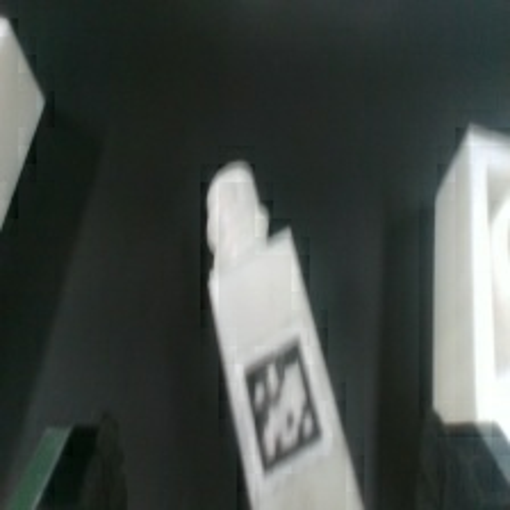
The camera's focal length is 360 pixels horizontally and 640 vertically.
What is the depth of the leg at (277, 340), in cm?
11.4
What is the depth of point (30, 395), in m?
0.14
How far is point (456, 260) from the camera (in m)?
0.14
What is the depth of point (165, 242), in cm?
15.7
